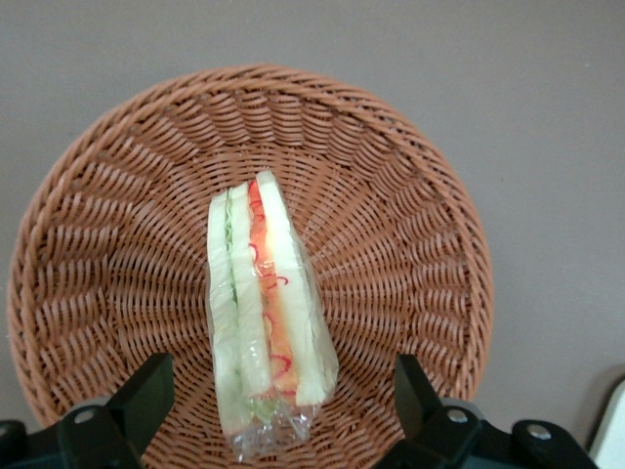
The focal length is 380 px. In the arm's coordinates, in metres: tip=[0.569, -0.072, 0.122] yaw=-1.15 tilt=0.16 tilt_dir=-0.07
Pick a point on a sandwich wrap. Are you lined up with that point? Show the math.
Sandwich wrap: at (262, 434)
Spot straight below the gripper: (287, 359)
Error right in the image ≈ -0.011 m
Error up in the image ≈ -0.030 m
Image right, in the arm's axes = (cos(yaw), sin(yaw)) = (cos(-1.15), sin(-1.15)) = (0.408, -0.913)
Image up, in the arm's axes = (-sin(yaw), cos(yaw)) = (0.913, 0.408)
Move = error right × image right + error up × image up = -0.011 × (0.408, -0.913) + (-0.030) × (0.913, 0.408) = (-0.032, -0.002) m
Target = tip + move = (0.569, -0.072) + (-0.032, -0.002) = (0.537, -0.074) m
Distance to move = √((-0.032)² + (-0.002)²) = 0.032 m
Lined up (within 0.02 m)? 0.032 ≥ 0.02, so no
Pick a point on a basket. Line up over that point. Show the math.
Basket: at (410, 245)
Spot straight below the gripper: (287, 359)
Error right in the image ≈ 0.090 m
Error up in the image ≈ 0.044 m
Image right, in the arm's axes = (cos(yaw), sin(yaw)) = (cos(-1.15), sin(-1.15)) = (0.408, -0.913)
Image up, in the arm's axes = (-sin(yaw), cos(yaw)) = (0.913, 0.408)
Move = error right × image right + error up × image up = 0.090 × (0.408, -0.913) + 0.044 × (0.913, 0.408) = (0.077, -0.064) m
Target = tip + move = (0.569, -0.072) + (0.077, -0.064) = (0.646, -0.136) m
Distance to move = √(0.077² + (-0.064)²) = 0.100 m
Lined up already (within 0.02 m)? 0.100 ≥ 0.02, so no
